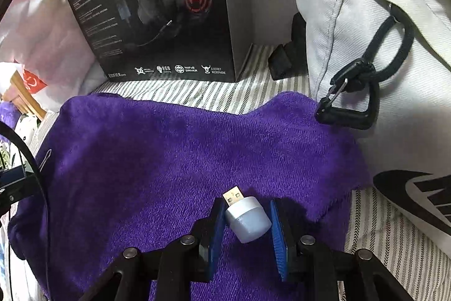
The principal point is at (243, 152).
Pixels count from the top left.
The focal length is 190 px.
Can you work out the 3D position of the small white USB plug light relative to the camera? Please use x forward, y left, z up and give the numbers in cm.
(10.2, 0.0, -3.7)
